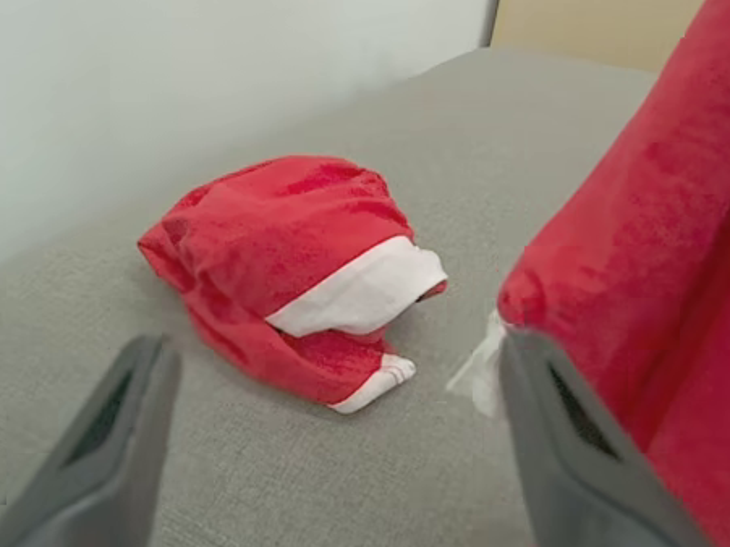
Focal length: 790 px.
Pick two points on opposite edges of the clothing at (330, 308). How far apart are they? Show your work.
Physical span ≈ 15.1 cm
Edge pixels: (232, 175), (389, 389)
Span in pixels = √((389 - 232)² + (389 - 175)²) = 265 px
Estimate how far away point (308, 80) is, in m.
1.040
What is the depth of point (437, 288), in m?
0.423
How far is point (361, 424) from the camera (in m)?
0.400
